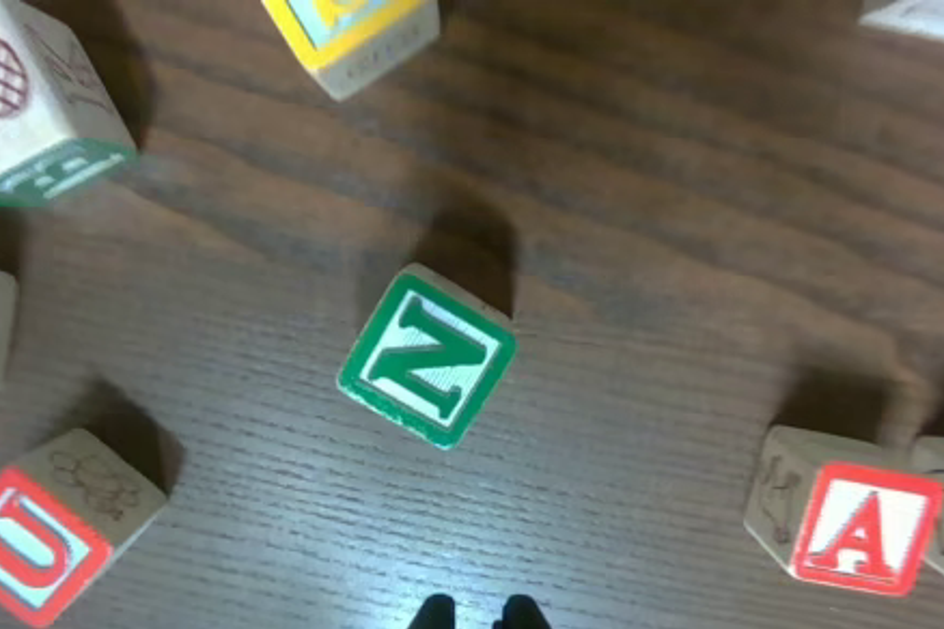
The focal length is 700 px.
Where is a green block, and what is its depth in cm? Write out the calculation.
Pixel: (432, 354)
Opposite edges: (393, 420), (467, 296)
Size in the image = sqrt((467 - 393)^2 + (420 - 296)^2) = 144 px
Physical size: about 3.1 cm
Depth = focal length * physical size / size in the image = 700 * 3.1 / 144 = 15.1 cm
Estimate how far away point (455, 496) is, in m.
0.188
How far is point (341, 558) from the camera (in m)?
0.191
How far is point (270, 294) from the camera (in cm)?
17.5
